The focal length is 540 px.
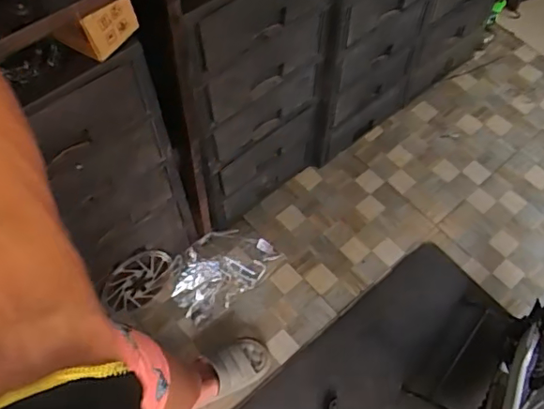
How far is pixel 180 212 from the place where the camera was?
4.378ft

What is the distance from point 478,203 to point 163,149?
998 mm

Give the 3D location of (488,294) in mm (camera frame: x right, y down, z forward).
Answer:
(590, 244, 1439)

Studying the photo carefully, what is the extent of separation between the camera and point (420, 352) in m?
1.340

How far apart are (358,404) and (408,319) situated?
0.846 ft

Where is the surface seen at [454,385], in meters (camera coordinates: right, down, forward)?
(0.437, 0.433, 1.264)

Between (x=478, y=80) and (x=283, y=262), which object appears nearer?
(x=283, y=262)

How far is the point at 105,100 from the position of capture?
2.932ft

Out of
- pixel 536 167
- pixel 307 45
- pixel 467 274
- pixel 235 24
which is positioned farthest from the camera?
pixel 536 167

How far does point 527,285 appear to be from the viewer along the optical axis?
1467mm

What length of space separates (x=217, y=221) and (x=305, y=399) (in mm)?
527

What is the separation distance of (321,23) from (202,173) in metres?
0.432

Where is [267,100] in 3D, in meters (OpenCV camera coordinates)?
(-0.010, -0.243, 1.264)

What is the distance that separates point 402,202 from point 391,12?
1.825 feet

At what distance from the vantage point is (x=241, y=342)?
138.3cm

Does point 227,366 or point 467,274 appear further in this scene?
point 467,274

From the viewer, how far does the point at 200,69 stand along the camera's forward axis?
39.23 inches

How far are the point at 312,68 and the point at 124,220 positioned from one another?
565 mm

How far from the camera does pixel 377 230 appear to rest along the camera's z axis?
1.552 metres

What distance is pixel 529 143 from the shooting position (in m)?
1.700

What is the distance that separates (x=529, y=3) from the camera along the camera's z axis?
1.961 metres

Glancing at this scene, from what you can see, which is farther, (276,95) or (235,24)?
(276,95)

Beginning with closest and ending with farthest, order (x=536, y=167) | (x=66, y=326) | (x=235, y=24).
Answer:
(x=66, y=326), (x=235, y=24), (x=536, y=167)
